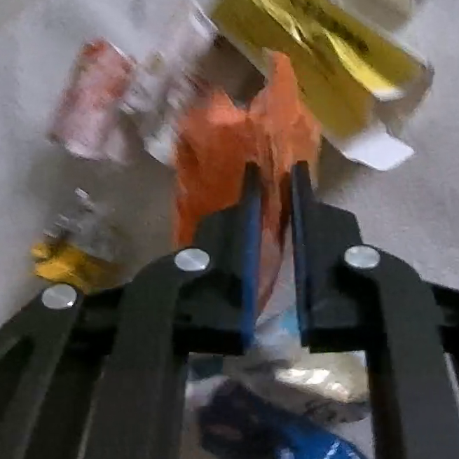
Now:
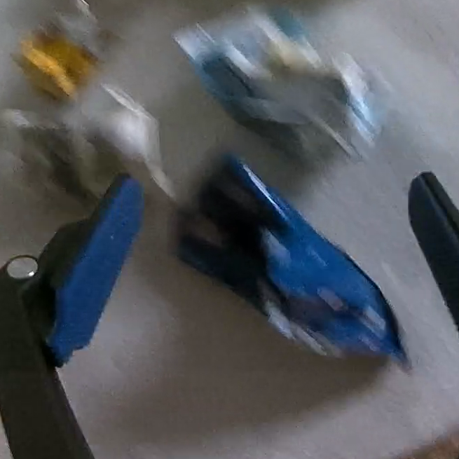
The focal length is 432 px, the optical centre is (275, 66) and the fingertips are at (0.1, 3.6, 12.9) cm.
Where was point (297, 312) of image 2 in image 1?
out of view
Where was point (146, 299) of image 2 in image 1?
out of view
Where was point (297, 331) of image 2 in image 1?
out of view
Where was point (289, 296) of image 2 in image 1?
out of view
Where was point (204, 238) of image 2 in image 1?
[223, 435]
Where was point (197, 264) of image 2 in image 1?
[221, 455]
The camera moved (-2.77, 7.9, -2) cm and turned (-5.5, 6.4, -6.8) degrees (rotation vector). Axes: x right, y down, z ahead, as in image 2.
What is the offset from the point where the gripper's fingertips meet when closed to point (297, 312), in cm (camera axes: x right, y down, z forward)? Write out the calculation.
Same point in image 1: out of view, so can't triangulate
Depth by eye ~ 13.7 cm
Right of the camera ~ 0.8 cm
Down from the camera ~ 8.8 cm
Offset = (right, down, depth) - fingertips = (0.8, 8.8, 13.7) - (0.1, 3.6, 12.9) = (0.7, 5.2, 0.8) cm
Would the fingertips close on that exact spot? no
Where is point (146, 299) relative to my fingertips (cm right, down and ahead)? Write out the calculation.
Same point in image 1: out of view, so can't triangulate
Depth by eye ~ 17.6 cm
Right of the camera ~ -6.1 cm
Down from the camera ~ 11.0 cm
Offset = (right, down, depth) - fingertips = (-6.1, 11.0, 17.6) - (0.1, 3.6, 12.9) = (-6.2, 7.4, 4.7) cm
Would the fingertips close on that exact spot? no
